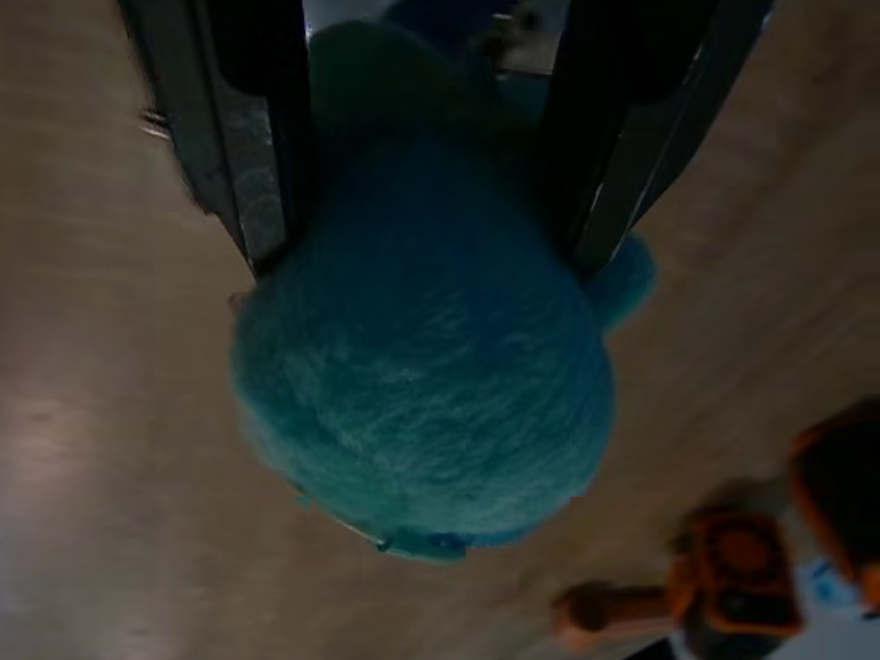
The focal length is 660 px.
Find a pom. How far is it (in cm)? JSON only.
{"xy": [426, 384], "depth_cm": 7.8}
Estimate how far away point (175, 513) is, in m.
0.39
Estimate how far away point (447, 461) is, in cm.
8.3
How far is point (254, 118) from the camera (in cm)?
6.7
